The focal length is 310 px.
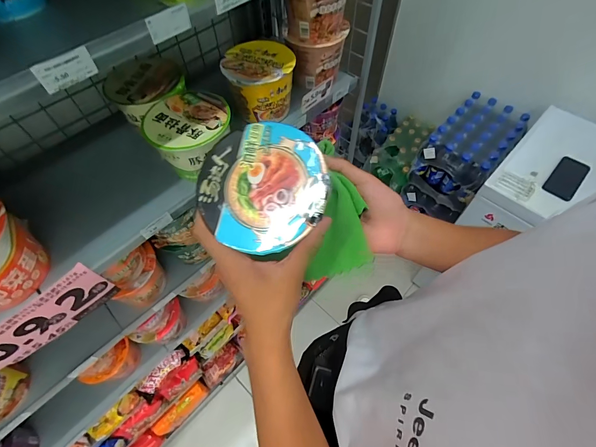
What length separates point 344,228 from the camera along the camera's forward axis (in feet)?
1.133

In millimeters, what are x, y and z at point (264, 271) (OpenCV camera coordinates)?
(-30, 43, 286)

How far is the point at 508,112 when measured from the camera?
48.36 inches

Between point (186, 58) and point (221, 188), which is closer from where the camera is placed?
point (221, 188)

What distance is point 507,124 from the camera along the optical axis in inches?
47.83

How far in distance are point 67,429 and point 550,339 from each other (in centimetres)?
106.1

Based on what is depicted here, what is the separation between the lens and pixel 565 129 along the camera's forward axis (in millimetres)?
983

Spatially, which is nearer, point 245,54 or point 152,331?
point 245,54

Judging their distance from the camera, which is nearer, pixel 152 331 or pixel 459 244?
pixel 459 244

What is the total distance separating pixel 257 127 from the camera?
0.261 metres

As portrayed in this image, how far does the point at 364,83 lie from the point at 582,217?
601 millimetres

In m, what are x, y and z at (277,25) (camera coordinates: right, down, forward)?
(-0.055, -0.532, 0.844)

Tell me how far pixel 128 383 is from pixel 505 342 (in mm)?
941

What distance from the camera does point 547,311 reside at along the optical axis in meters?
0.192

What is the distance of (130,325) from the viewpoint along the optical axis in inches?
26.57

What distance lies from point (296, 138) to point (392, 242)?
187 mm

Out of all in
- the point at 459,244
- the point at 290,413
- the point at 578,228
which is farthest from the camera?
the point at 459,244

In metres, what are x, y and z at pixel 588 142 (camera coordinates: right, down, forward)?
(0.881, -0.246, 0.955)

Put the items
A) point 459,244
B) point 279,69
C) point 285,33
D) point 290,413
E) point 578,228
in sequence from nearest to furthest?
point 578,228 → point 290,413 → point 459,244 → point 279,69 → point 285,33

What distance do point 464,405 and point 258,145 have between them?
0.232 m

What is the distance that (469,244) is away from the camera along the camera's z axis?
39.3cm

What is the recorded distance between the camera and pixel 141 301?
66.8 cm

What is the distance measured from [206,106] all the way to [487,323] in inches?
19.63
